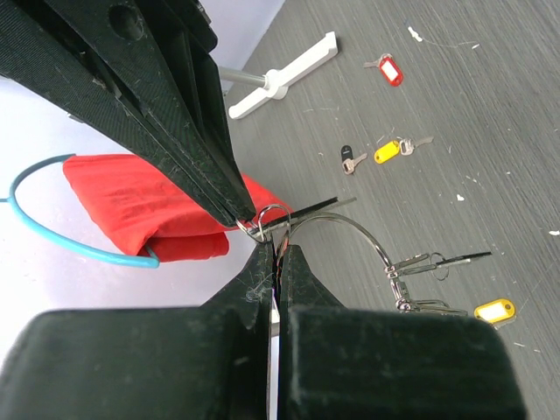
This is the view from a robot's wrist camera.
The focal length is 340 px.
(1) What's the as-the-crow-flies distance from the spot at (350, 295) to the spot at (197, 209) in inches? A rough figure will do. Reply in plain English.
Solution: About 13 inches apart.
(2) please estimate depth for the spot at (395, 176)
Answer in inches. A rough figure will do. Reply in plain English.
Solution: The spot at (395, 176) sits about 20 inches away.
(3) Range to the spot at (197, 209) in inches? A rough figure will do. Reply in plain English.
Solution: Maybe 17 inches.
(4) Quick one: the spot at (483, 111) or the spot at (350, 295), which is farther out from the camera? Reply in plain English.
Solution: The spot at (350, 295) is deeper.
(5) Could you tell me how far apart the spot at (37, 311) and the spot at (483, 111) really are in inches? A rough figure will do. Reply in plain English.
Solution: I'd say 30 inches.
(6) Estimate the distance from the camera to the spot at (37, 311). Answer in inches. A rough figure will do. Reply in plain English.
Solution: Somewhere near 24 inches.
